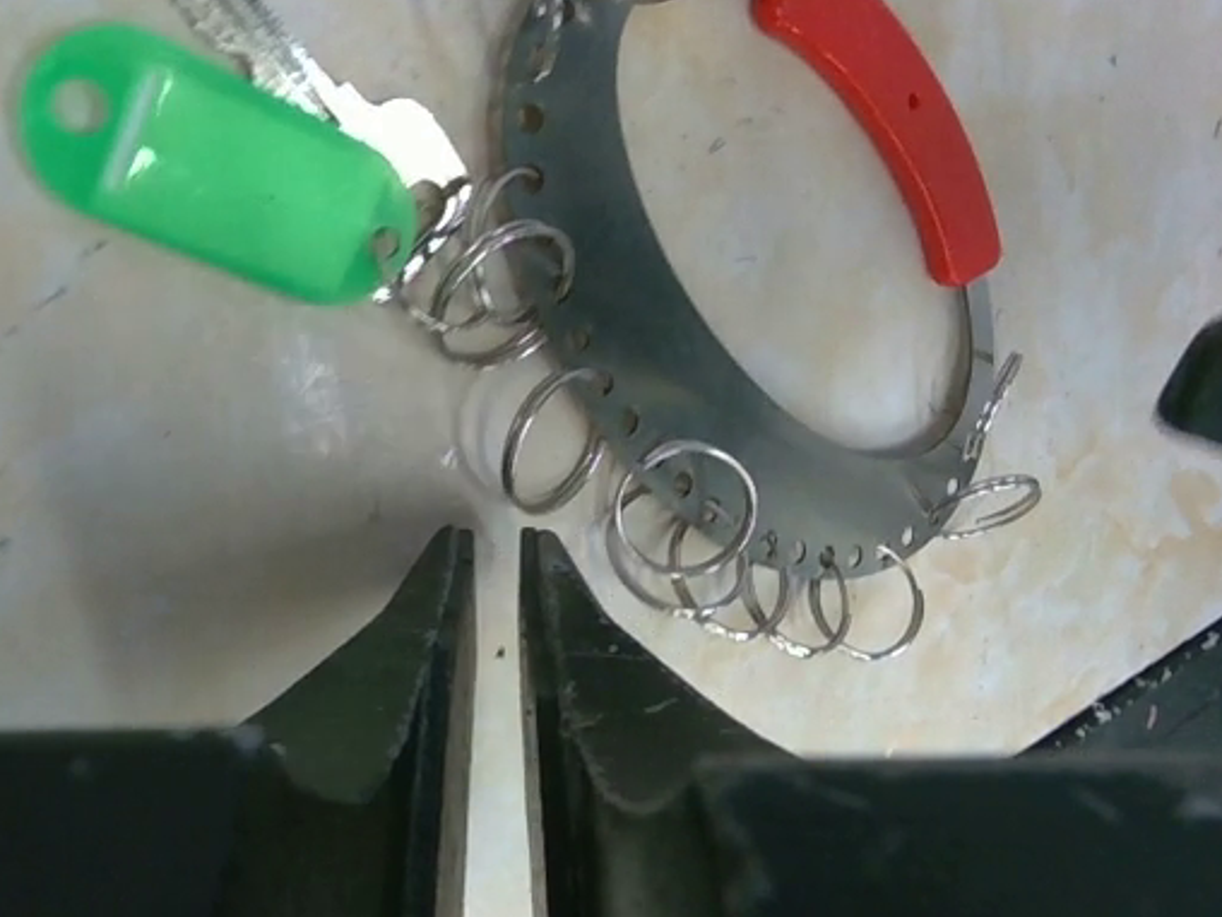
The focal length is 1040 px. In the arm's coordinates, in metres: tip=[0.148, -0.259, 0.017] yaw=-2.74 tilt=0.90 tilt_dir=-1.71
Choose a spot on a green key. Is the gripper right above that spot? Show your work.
Green key: pixel (162, 145)
Going straight down, the gripper lands at: (489, 554)
Error right in the image ≈ -0.045 m
Error up in the image ≈ 0.054 m
Image right, in the arm's axes = (cos(yaw), sin(yaw)) = (cos(-2.74), sin(-2.74)) = (-0.920, -0.391)
Image up, in the arm's axes = (-sin(yaw), cos(yaw)) = (0.391, -0.920)
Move = error right × image right + error up × image up = -0.045 × (-0.920, -0.391) + 0.054 × (0.391, -0.920) = (0.063, -0.032) m
Goal = tip + move = (0.148, -0.259) + (0.063, -0.032) = (0.211, -0.291) m
Length of the move = √(0.063² + (-0.032)²) = 0.071 m
Lined up (within 0.02 m)? 0.071 ≥ 0.02, so no
